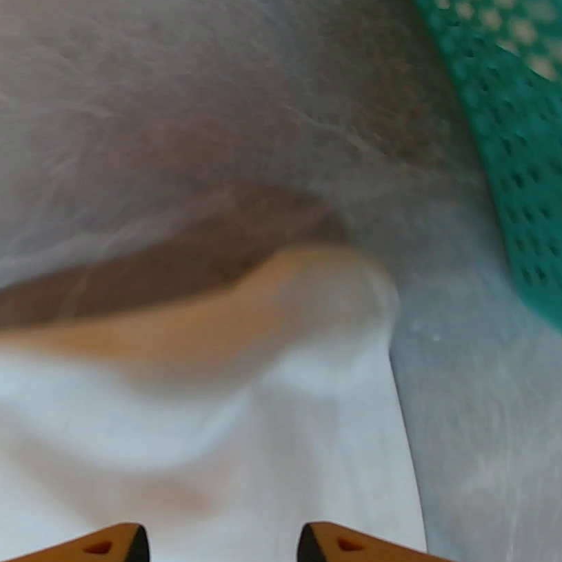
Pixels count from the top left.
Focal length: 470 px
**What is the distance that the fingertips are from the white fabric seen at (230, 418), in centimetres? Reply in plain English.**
The straight-line distance between the gripper tips and the white fabric seen at (230, 418) is 6.5 cm.

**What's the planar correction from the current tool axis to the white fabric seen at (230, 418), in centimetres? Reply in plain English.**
Aligning the claw with the white fabric seen at (230, 418) in the tool frame takes 0.4 cm to the right and 2.2 cm down.

